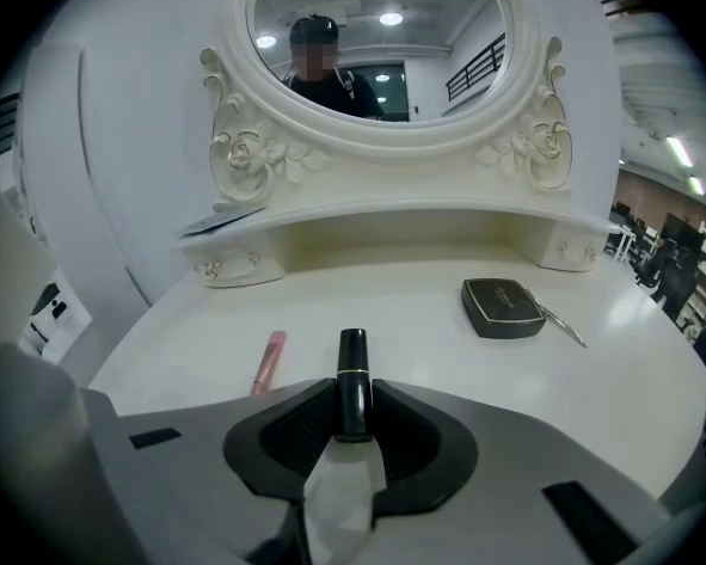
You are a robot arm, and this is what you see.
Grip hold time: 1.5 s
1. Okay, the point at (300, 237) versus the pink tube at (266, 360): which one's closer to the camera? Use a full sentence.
In this photo, of the point at (300, 237) and the pink tube at (266, 360), the one closer to the camera is the pink tube at (266, 360).
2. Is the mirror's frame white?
Yes, the mirror's frame is white.
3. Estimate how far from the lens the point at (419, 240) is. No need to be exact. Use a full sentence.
The point at (419, 240) appears at a camera distance of 30 centimetres.
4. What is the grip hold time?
The grip hold time is 1.5 s.
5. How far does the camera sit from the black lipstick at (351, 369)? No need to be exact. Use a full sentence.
The black lipstick at (351, 369) is at a depth of 11 centimetres.
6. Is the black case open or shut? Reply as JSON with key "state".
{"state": "shut"}
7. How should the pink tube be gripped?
Gently, around its middle.
